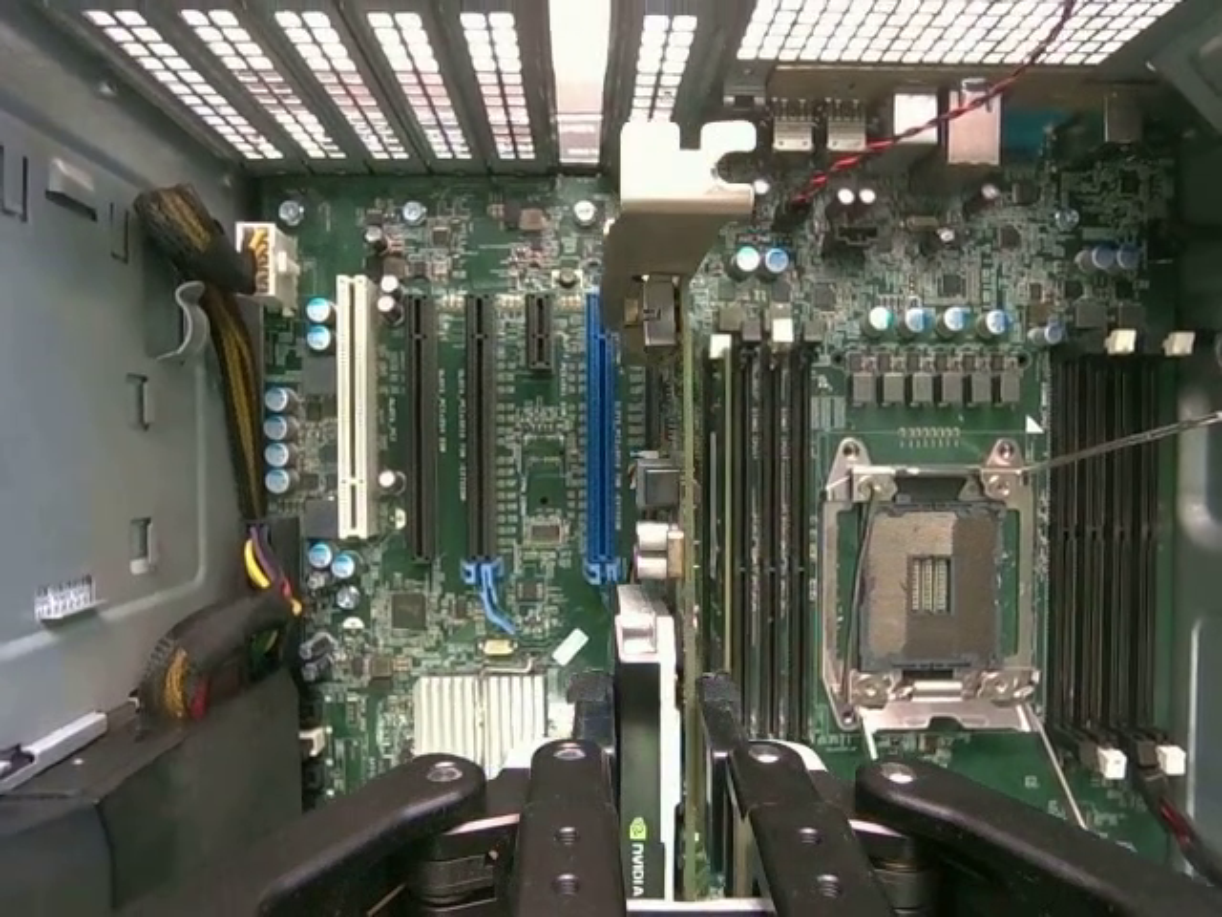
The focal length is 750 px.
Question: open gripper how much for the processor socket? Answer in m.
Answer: about 0.076 m

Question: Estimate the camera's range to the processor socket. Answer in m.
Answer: about 0.265 m

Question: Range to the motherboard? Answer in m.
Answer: about 0.260 m

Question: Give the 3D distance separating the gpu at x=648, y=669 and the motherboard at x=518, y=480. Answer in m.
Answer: about 0.133 m

